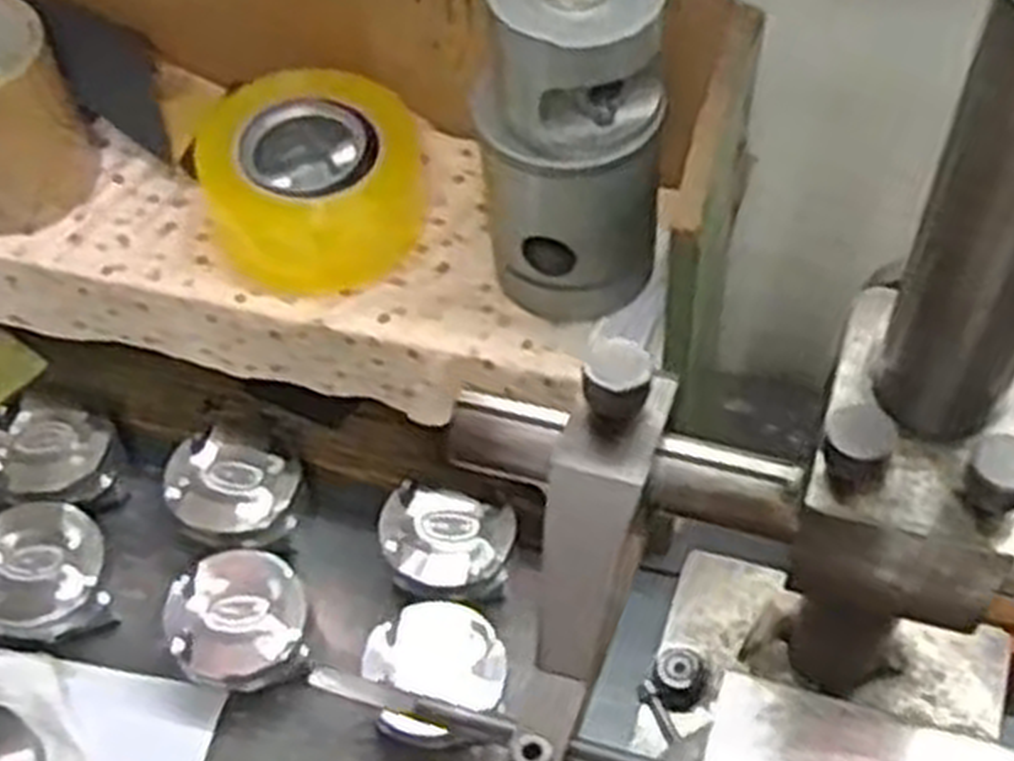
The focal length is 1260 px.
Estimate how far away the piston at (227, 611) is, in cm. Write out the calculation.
Endpoints: (161, 620), (310, 620)
Real span ≈ 8.6 cm
Span in the image = 310 - 161 = 149 px
Depth = focal length · real span / span in the image = 1260 · 8.6 / 149 = 72.7 cm
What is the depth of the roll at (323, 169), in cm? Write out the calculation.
Endpoints: (196, 179), (427, 181)
Real span ≈ 12.6 cm
Span in the image = √((427 - 196)² + (181 - 179)²) = 231 px
Depth = focal length · real span / span in the image = 1260 · 12.6 / 231 = 68.7 cm
